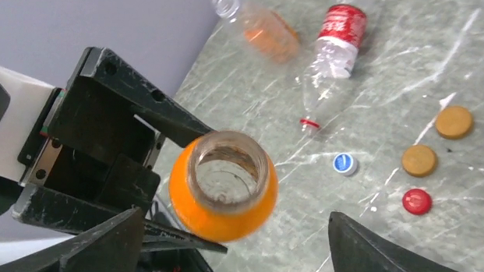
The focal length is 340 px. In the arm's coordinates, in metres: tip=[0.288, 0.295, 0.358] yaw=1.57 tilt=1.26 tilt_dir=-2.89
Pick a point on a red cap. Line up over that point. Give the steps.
Red cap: pixel (417, 199)
Going straight down, the gripper lands at: (420, 257)
Gap right in the picture: about 0.009 m
Gap up in the picture: about 0.069 m
Picture right, in the arm's axes = (cos(yaw), sin(yaw)) = (cos(1.57), sin(1.57)) = (0.001, 1.000)
Picture up, in the arm's axes = (-sin(yaw), cos(yaw)) = (-1.000, 0.001)
Move = gap right * picture right + gap up * picture up = 0.009 * (0.001, 1.000) + 0.069 * (-1.000, 0.001) = (-0.069, 0.009) m
Goal = tip + move = (0.288, 0.295) + (-0.069, 0.009) = (0.219, 0.304) m
Distance to move = sqrt((-0.069)^2 + 0.009^2) = 0.070 m
Lined up to begin with (within 0.02 m)? 0.070 >= 0.02, so no
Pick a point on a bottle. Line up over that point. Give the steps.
Bottle: pixel (252, 20)
Going straight down, the gripper lands at: (420, 257)
Gap right in the picture: about -0.123 m
Gap up in the picture: about 0.301 m
Picture right, in the arm's axes = (cos(yaw), sin(yaw)) = (cos(1.57), sin(1.57)) = (0.001, 1.000)
Picture up, in the arm's axes = (-sin(yaw), cos(yaw)) = (-1.000, 0.001)
Move = gap right * picture right + gap up * picture up = -0.123 * (0.001, 1.000) + 0.301 * (-1.000, 0.001) = (-0.301, -0.123) m
Goal = tip + move = (0.288, 0.295) + (-0.301, -0.123) = (-0.013, 0.172) m
Distance to move = sqrt((-0.301)^2 + (-0.123)^2) = 0.325 m
Lined up to begin with (within 0.02 m)? 0.325 >= 0.02, so no
